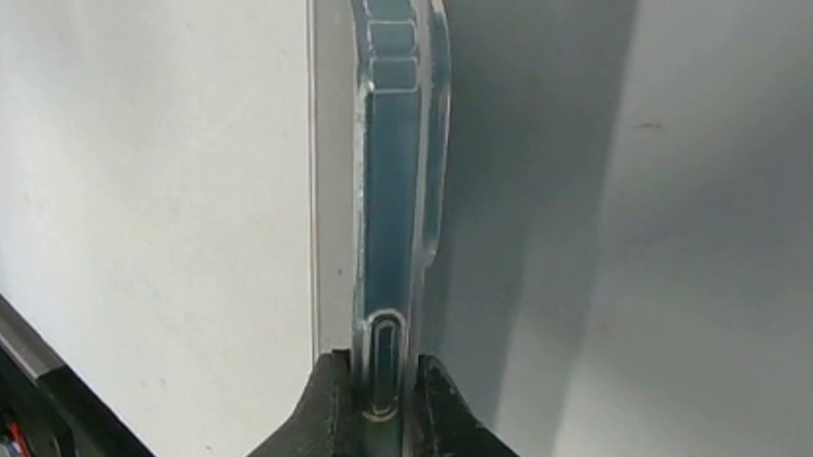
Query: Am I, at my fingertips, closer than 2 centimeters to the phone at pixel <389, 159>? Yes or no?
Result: no
